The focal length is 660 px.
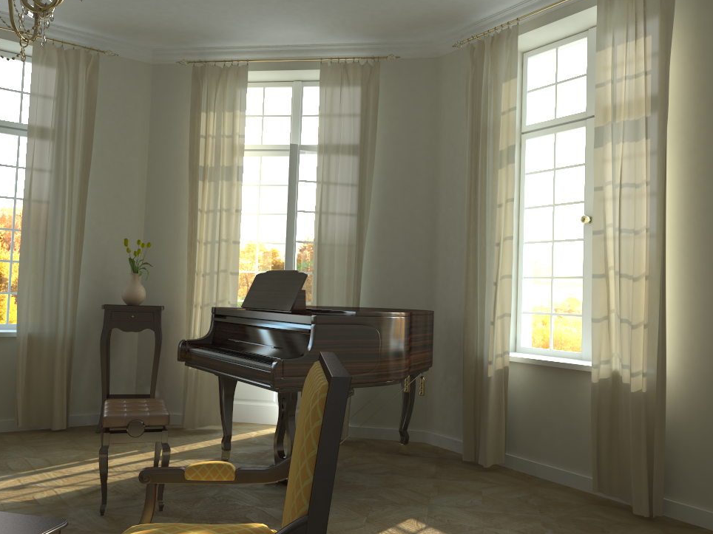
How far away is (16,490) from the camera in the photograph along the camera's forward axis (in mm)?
4078

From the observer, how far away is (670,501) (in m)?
3.98

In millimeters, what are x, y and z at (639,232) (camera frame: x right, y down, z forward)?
(1753, -215, 4045)

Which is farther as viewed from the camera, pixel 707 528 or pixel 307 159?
pixel 307 159

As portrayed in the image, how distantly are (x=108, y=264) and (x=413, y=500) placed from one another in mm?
3708

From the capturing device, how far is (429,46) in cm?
595

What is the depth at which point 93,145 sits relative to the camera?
6145 mm

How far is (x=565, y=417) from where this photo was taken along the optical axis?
465cm

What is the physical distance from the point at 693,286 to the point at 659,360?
0.50m

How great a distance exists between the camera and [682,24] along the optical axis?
161 inches

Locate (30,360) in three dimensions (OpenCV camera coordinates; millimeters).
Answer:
(-2832, 810, 5737)

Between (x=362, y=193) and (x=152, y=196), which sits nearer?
(x=362, y=193)

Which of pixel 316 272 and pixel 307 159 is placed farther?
pixel 307 159

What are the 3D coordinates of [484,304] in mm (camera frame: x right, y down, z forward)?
(1009, 298, 5179)

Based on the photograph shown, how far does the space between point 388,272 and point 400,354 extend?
186 centimetres

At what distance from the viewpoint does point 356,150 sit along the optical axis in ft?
19.3

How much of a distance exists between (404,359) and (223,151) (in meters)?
2.97

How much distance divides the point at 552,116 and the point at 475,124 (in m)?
0.63

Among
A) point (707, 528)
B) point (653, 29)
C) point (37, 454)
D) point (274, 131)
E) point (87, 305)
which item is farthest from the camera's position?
point (274, 131)

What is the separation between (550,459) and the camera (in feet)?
15.5

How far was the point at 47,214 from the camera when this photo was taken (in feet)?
18.8

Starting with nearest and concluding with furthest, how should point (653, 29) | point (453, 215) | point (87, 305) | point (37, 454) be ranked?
1. point (653, 29)
2. point (37, 454)
3. point (453, 215)
4. point (87, 305)

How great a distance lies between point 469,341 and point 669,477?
67.3 inches
